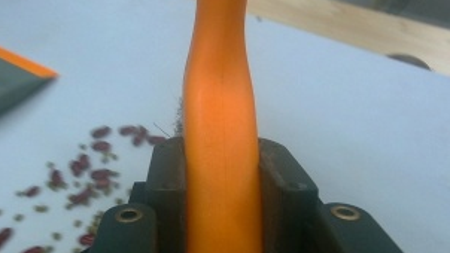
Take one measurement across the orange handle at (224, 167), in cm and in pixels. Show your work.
Physical size: about 1.9 cm
Endpoints: (187, 168), (257, 167)
Size in pixels = sqrt((257 - 187)^2 + (168 - 167)^2) = 70 px
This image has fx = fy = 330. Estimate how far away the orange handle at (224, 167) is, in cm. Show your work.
Depth = focal length * physical size / size in pixels = 330 * 1.9 / 70 = 9.0 cm
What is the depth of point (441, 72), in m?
0.302
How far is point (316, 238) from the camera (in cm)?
7.3
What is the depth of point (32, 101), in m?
0.308
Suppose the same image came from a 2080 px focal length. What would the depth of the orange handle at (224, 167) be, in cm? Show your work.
Depth = focal length * physical size / size in pixels = 2080 * 1.9 / 70 = 56.5 cm
